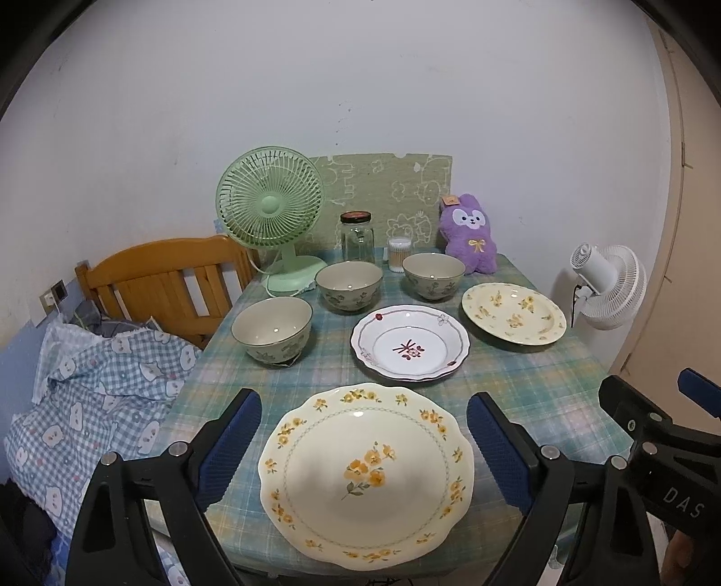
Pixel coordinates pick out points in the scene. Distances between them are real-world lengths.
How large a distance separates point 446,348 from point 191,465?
1.289ft

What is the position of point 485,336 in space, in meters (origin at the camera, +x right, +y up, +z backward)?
(0.210, -0.038, -0.443)

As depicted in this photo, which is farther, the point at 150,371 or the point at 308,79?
the point at 150,371

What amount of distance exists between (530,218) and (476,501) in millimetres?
791

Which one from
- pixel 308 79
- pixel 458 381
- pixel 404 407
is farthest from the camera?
pixel 308 79

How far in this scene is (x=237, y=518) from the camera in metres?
0.211

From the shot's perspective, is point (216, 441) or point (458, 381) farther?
point (458, 381)

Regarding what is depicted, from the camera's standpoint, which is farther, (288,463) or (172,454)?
(288,463)

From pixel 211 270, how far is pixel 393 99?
2.373ft

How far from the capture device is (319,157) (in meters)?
0.631

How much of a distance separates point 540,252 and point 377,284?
0.643 meters

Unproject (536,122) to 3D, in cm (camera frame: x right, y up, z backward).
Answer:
(49.6, 55.4, -53.5)

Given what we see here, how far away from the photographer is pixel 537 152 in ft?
1.924

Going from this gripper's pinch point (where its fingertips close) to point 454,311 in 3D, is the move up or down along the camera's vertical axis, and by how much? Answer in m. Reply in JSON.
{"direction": "up", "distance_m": 0.041}

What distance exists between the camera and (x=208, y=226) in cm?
72.1

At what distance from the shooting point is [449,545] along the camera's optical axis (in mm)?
186

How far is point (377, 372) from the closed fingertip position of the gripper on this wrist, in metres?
0.224

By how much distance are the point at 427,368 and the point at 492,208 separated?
0.568m

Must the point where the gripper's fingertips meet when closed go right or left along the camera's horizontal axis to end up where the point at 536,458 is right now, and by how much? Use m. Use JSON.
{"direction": "right", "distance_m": 0.055}

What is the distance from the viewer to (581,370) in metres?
0.346

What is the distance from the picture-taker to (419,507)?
217 millimetres

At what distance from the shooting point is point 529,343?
37.0 centimetres

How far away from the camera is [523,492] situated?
2.46 inches

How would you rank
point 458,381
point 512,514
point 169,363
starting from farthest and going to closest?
point 169,363 > point 458,381 > point 512,514

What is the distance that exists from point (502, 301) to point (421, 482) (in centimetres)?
40.4

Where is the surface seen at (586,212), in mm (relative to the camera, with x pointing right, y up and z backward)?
(758, 347, -669)

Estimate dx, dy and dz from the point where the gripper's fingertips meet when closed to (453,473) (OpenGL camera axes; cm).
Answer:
(9.0, -12.4, -10.4)
